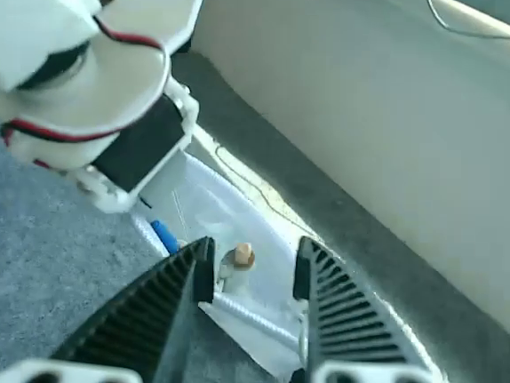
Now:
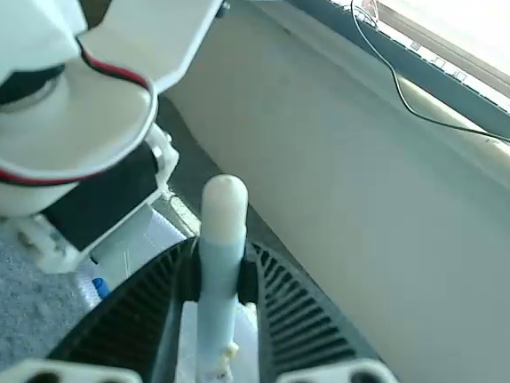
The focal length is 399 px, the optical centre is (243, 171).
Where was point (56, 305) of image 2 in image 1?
[129, 252]
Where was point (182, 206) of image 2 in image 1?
[229, 155]
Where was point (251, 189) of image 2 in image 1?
[292, 131]
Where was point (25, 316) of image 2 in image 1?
[106, 263]
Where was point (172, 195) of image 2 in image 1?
[218, 145]
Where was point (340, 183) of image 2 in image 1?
[380, 113]
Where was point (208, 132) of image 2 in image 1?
[244, 81]
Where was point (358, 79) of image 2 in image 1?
[387, 2]
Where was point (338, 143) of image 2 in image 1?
[373, 73]
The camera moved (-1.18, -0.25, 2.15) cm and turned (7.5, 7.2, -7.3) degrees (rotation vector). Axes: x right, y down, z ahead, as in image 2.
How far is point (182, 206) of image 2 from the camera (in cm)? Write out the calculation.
Same point in image 1: (229, 155)
Lens distortion: small
Without the rotation = (229, 155) rotated by (-7.5, -7.2, 7.3) degrees = (177, 202)
Parallax in x = 177 − 182 = -5 px, too small to triangulate
Estimated depth ≈ 51.9 cm
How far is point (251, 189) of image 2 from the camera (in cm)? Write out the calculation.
Same point in image 1: (292, 131)
Lens distortion: small
Without the rotation = (292, 131) rotated by (-7.5, -7.2, 7.3) degrees = (243, 187)
Parallax in x = 243 − 251 = -8 px, too small to triangulate
Estimated depth ≈ 61.0 cm
